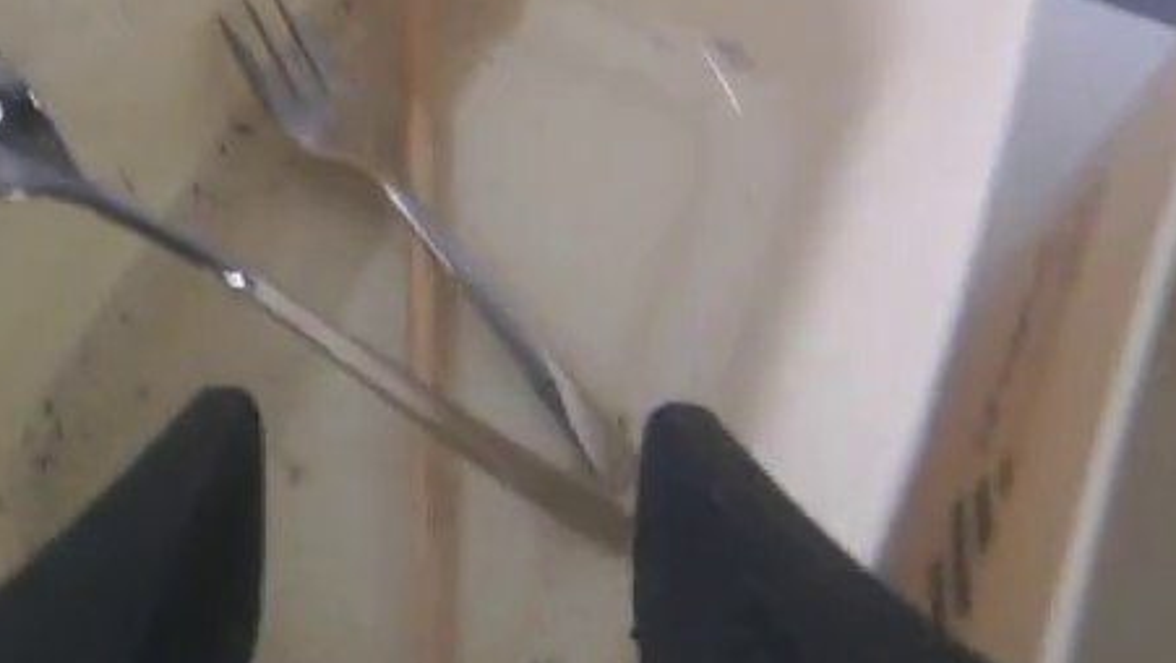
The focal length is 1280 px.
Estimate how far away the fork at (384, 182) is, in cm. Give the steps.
Physical span ~ 15.8 cm
Edges: (251, 28), (626, 462)
Apparent span = sqrt((626 - 251)**2 + (462 - 28)**2) = 574 px
Distance = focal length * physical span / apparent span = 1280 * 15.8 / 574 = 35.2 cm
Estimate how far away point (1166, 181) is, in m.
0.194
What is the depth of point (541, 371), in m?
0.338
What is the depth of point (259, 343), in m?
0.343
